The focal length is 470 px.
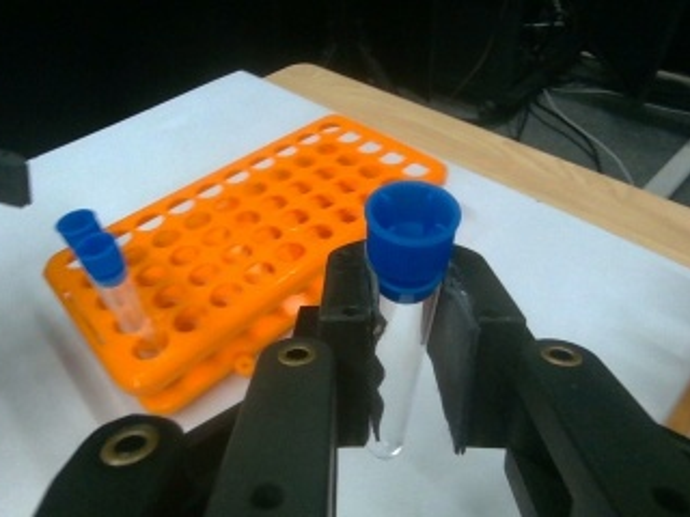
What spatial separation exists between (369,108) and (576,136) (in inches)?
51.90

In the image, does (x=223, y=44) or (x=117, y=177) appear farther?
(x=223, y=44)

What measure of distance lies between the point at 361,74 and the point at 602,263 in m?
1.40

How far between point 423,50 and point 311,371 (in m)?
1.59

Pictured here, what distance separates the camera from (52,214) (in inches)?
15.61

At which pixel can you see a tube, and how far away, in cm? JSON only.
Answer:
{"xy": [402, 313], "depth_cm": 8.1}

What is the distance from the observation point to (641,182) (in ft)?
4.54

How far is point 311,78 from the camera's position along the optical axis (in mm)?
596

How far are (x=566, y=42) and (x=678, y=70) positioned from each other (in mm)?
447

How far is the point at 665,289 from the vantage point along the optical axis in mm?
297

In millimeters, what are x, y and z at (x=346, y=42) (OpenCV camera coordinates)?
(5, -704, 1519)

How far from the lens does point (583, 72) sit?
1.88m

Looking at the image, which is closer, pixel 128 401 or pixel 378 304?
pixel 378 304

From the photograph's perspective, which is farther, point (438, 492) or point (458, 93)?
point (458, 93)

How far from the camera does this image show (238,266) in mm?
270

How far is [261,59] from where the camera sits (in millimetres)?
1400

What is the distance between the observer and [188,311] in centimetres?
25.0

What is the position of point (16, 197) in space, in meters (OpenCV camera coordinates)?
(-0.159, -0.030, 0.228)
